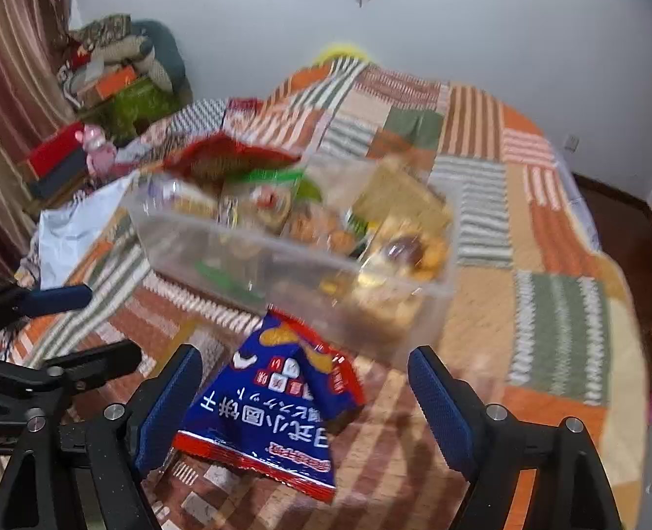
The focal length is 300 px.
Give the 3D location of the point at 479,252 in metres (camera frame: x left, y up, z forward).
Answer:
(-0.156, 0.014, 0.280)

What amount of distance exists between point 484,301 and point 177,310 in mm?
252

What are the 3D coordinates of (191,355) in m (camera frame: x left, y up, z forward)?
(0.048, -0.033, 0.098)

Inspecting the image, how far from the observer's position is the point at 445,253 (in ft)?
0.60

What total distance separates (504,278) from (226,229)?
226 mm

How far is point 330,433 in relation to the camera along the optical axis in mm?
157

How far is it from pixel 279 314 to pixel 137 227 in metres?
0.14

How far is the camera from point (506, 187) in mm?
387

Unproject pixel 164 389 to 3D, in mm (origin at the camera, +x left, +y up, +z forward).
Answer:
(49, -38, 78)

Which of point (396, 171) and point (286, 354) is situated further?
point (396, 171)

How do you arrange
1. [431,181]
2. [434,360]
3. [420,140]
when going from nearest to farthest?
[434,360] < [431,181] < [420,140]

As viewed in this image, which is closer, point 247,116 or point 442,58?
point 247,116

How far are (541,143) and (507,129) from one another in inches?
2.89

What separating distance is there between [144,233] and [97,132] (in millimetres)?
927

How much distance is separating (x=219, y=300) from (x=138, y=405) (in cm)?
17.7

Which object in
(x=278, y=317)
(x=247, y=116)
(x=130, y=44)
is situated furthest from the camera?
(x=130, y=44)

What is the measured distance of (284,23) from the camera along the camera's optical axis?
1101 mm

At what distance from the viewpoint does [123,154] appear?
85.4cm

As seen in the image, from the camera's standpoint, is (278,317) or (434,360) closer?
(434,360)

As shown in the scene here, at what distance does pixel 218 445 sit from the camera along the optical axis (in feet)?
0.42

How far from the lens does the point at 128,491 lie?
0.04 metres

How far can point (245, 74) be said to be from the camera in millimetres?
1342

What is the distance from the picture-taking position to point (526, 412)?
14.9cm
